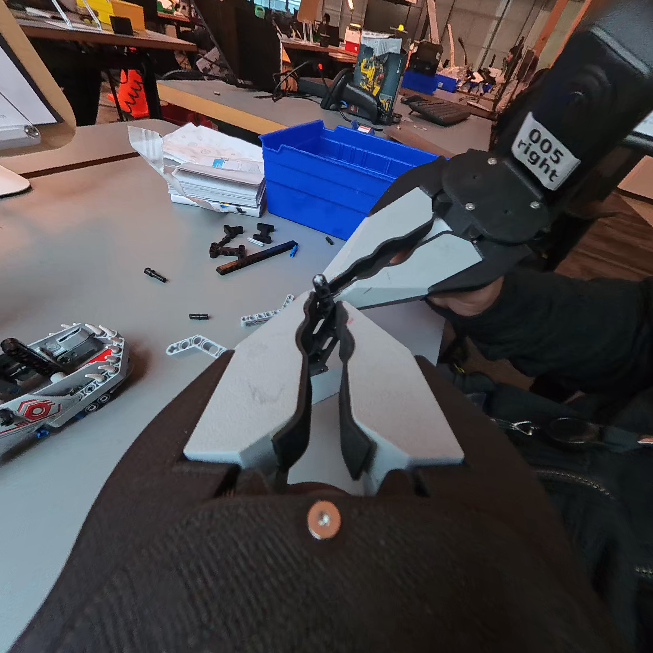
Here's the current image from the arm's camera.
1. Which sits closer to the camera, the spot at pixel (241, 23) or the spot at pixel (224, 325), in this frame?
the spot at pixel (224, 325)
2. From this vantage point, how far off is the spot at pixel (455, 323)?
29.8cm
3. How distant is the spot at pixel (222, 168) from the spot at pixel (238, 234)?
14.0cm
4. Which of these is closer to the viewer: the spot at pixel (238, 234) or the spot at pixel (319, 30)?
the spot at pixel (238, 234)
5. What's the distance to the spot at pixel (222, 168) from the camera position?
44.0cm
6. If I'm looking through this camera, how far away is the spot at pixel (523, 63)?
348.6cm
